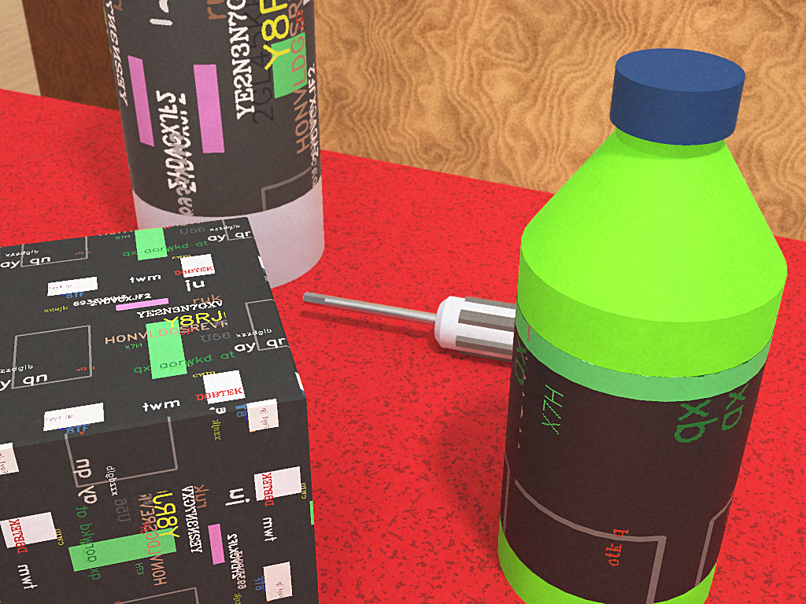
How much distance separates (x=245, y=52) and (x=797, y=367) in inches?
10.16

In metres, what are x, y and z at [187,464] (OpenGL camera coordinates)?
(-0.052, -0.039, -0.241)

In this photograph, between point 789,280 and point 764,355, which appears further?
point 789,280

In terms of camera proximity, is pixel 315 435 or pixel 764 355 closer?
pixel 764 355

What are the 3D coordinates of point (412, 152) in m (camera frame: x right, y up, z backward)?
(0.008, 0.118, -0.793)

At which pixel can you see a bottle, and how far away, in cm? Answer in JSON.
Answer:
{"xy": [638, 348], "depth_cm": 24.2}

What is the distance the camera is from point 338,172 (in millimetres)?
567

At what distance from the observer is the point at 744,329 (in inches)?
9.57

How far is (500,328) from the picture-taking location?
1.320 feet

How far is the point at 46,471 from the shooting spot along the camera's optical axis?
0.231 meters

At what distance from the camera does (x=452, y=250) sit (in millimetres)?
493

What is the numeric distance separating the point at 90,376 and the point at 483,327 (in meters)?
0.192

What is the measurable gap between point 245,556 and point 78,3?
180.0cm

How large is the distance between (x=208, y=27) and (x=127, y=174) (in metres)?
0.192

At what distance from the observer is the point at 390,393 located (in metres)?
0.397

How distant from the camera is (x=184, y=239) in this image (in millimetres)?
304

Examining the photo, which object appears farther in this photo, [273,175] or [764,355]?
[273,175]

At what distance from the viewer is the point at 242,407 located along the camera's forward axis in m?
0.237
